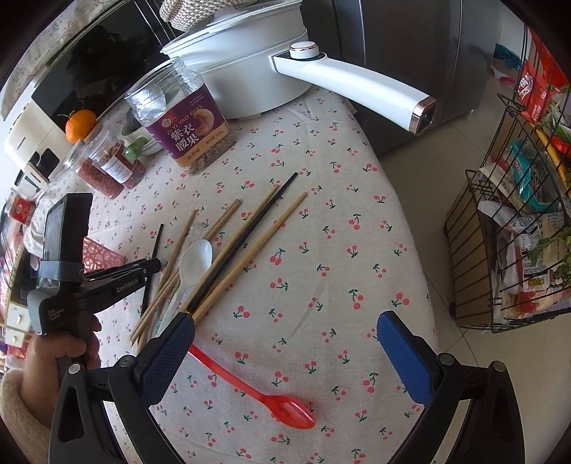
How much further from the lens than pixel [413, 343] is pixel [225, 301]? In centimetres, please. 14.0
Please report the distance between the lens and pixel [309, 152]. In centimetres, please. 25.9
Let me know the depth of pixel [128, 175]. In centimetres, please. 30.2
